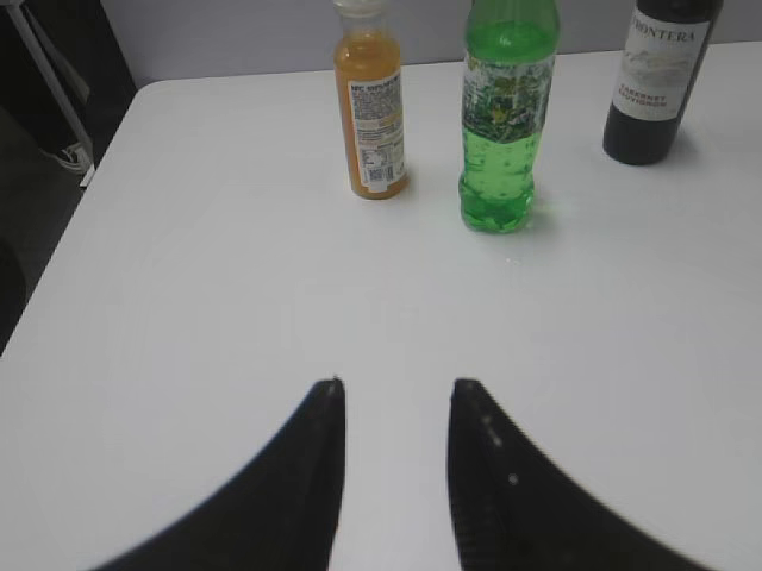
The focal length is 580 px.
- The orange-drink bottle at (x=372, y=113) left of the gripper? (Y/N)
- Y
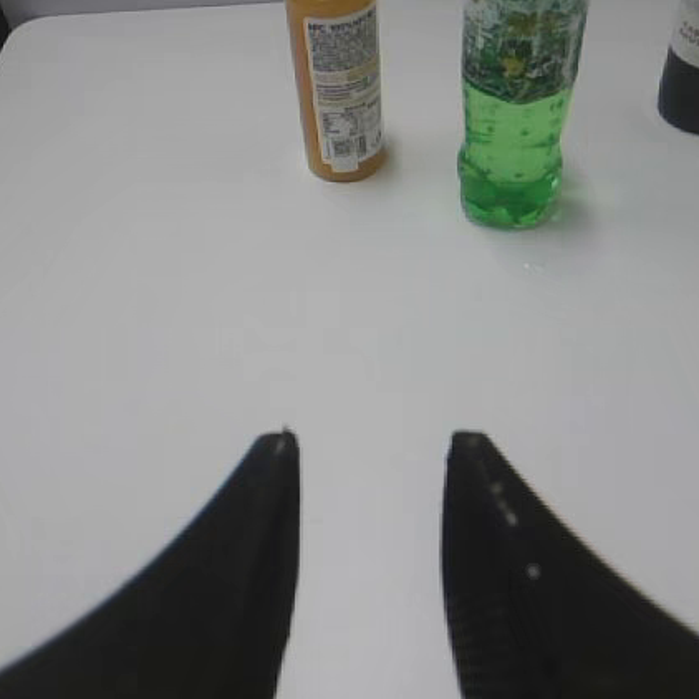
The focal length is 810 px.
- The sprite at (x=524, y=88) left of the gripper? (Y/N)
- N
